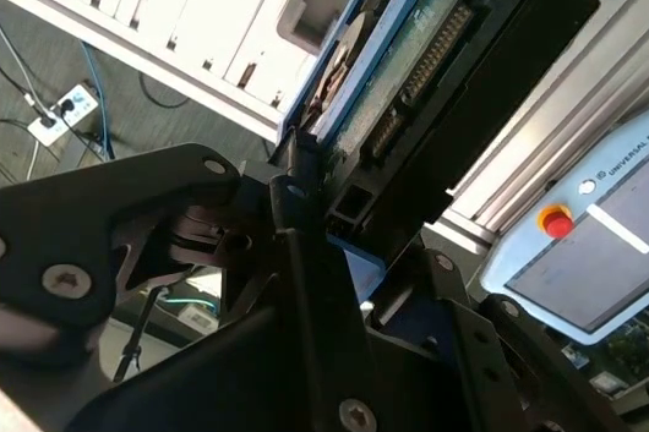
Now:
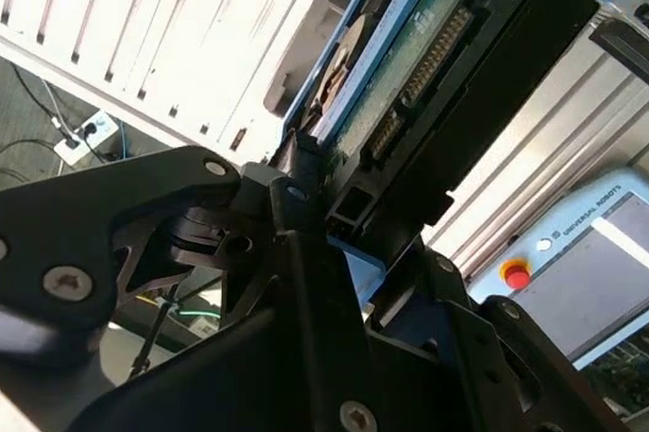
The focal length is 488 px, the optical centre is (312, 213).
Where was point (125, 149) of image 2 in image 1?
[106, 129]
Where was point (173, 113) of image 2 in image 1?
[171, 46]
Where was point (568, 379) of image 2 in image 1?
on the gripper
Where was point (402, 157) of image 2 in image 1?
moved
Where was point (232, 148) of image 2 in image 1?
[239, 87]
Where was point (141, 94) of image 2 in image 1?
[133, 24]
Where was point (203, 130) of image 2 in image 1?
[206, 65]
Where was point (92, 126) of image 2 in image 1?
[69, 103]
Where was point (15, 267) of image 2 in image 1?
on the gripper
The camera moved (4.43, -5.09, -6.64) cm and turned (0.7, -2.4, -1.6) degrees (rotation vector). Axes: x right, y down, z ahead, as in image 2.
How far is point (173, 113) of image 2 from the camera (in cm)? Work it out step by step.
Same point in image 1: (171, 46)
Lens distortion: small
Without the rotation = (171, 46) rotated by (-0.7, 2.4, 1.6) degrees = (198, 51)
Parallax in y = 51 - 113 = -62 px
Pixels from centre = 51 - 213 = -162 px
Depth = (focal length * move down - pixels from centre * move ahead) / parallax = (488 * (-5.09) - (-162) * (-6.64)) / (-62) = (-2483.92 - 1075.68) / (-62) = -3559.6 / (-62) = 57.4 cm
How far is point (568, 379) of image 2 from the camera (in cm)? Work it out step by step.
Same point in image 1: it moves with the camera, so can't triangulate
Depth by eye ~ 10.1 cm
